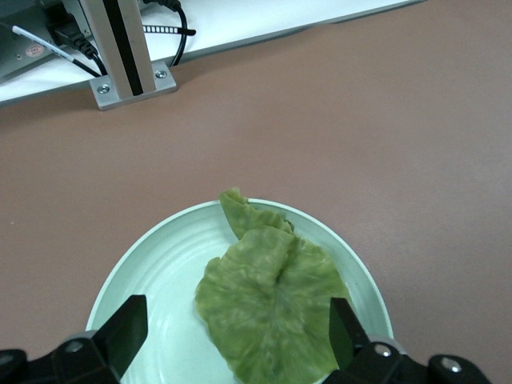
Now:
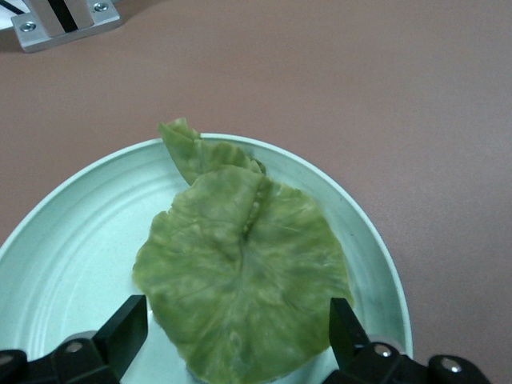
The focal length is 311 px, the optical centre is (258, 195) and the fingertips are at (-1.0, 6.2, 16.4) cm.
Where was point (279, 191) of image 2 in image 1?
[304, 246]
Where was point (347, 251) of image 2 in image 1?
[352, 296]
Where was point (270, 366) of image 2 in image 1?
[295, 379]
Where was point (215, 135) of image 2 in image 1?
[258, 200]
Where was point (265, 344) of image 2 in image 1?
[292, 363]
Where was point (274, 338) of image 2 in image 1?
[298, 359]
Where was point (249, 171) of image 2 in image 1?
[284, 232]
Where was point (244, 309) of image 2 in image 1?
[276, 335]
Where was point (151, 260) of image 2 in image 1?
[208, 295]
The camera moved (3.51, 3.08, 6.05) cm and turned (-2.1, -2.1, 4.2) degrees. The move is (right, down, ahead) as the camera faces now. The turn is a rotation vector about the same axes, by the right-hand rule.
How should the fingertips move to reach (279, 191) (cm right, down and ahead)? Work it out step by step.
Same point in image 1: (304, 246)
Lens distortion: small
With the camera's turn undone = (304, 246) rotated by (2.1, 2.1, -4.2) degrees = (319, 231)
Disparity in x = 319 - 279 = 40 px
Pixels from centre = 319 - 258 = 61 px
Depth = (focal length · move right - pixels from centre · move ahead) / disparity = (311 · 3.51 - 61 · 6.05) / 40 = (1091.61 - 369.05) / 40 = 722.56 / 40 = 18.1 cm
Right of the camera = (x - centre x) · depth / focal length = (279 - 258) · 18.1 / 311 = 1.2 cm
Down from the camera = (y - centre y) · depth / focal length = (191 - 195) · 18.1 / 311 = -0.2 cm
Offset = (right, down, depth) - fingertips = (1.2, -0.2, 18.1) - (-1.0, 6.2, 16.4) = (2.2, -6.4, 1.7) cm
Between the fingers? no
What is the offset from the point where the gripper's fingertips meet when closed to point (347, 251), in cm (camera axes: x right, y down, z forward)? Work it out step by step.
Same point in image 1: (352, 296)
Lens distortion: small
With the camera's turn undone = (352, 296) rotated by (2.1, 2.1, -4.2) degrees = (370, 277)
Disparity in y = 277 - 251 = 26 px
Pixels from centre = 277 - 195 = 82 px
Depth = (focal length · move down - pixels from centre · move ahead) / disparity = (311 · 3.08 - 82 · 6.05) / 26 = (957.88 - 496.1) / 26 = 461.78 / 26 = 17.8 cm
Right of the camera = (x - centre x) · depth / focal length = (347 - 258) · 17.8 / 311 = 5.1 cm
Down from the camera = (y - centre y) · depth / focal length = (251 - 195) · 17.8 / 311 = 3.2 cm
Offset = (right, down, depth) - fingertips = (5.1, 3.2, 17.8) - (-1.0, 6.2, 16.4) = (6.1, -3.0, 1.4) cm
Between the fingers? no
